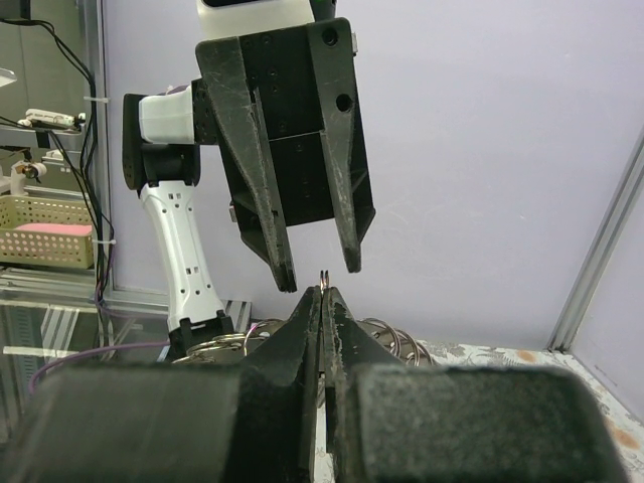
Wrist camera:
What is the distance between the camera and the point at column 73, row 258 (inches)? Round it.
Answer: It's roughly 33 in from the lens.
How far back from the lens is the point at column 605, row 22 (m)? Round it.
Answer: Looks like 0.68 m.
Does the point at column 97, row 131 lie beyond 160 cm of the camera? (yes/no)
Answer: No
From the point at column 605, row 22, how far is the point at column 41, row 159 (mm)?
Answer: I'd say 1414 mm.
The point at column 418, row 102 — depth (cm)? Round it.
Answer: The camera is 71 cm from the point at column 418, row 102.
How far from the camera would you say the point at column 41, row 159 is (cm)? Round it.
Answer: Close to 115 cm.
